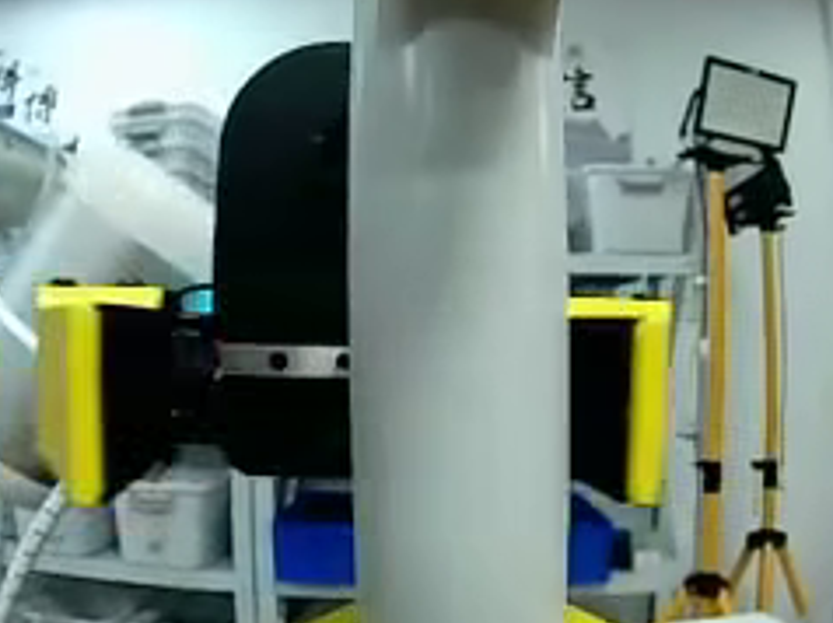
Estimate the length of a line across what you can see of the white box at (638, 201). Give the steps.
True size ~ 23.2 cm
Edges: (638, 166), (638, 253)
Size in pixels = 253 - 166 = 87 px
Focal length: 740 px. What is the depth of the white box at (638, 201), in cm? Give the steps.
Distance = focal length * true size / size in pixels = 740 * 23.2 / 87 = 197.3 cm
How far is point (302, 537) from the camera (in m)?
1.738
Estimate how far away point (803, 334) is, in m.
2.409
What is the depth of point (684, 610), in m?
1.734
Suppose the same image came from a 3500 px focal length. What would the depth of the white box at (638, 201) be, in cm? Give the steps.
Distance = focal length * true size / size in pixels = 3500 * 23.2 / 87 = 933.3 cm
